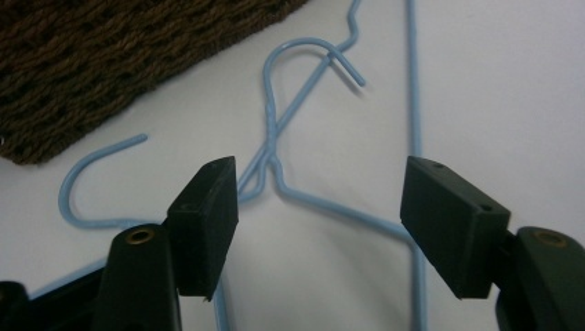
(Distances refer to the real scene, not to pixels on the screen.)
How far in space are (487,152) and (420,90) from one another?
1.95 inches

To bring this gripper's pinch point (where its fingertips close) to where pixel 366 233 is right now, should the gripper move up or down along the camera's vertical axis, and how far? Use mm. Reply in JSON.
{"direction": "down", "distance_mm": 25}

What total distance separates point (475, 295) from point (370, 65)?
14.5 centimetres

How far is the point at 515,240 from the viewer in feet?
0.221

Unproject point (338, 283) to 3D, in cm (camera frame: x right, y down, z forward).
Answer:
(2.2, 5.4, 13.8)

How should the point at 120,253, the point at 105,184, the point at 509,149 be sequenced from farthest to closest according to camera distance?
the point at 105,184
the point at 509,149
the point at 120,253

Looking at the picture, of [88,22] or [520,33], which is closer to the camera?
[88,22]

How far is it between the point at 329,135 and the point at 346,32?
79 mm

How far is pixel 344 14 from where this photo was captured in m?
0.204

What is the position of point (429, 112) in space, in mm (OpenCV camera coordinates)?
(77, -30, 167)

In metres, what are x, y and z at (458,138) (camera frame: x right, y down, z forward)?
(0.089, -0.015, 0.158)

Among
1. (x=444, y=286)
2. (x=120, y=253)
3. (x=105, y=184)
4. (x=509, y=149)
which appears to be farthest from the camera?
(x=105, y=184)

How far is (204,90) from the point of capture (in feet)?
0.635

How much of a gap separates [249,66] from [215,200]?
14.1 cm

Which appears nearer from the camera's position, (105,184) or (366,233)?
(366,233)

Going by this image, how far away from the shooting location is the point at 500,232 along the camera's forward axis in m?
0.069

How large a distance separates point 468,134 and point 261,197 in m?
0.115

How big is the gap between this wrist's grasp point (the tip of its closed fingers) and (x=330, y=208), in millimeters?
43

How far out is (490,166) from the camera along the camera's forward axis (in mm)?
150

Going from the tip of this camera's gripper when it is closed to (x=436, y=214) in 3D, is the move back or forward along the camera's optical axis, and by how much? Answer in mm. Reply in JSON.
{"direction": "back", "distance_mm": 29}

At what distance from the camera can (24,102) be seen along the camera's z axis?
154 mm

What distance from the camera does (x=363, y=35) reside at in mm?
195

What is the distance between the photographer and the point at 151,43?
0.170 m

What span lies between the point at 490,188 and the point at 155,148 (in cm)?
18.5

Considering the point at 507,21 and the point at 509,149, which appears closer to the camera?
the point at 509,149

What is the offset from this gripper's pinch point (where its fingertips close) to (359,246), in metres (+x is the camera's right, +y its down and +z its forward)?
(0.024, 0.030, 0.031)

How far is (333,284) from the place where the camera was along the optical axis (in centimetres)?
13.8
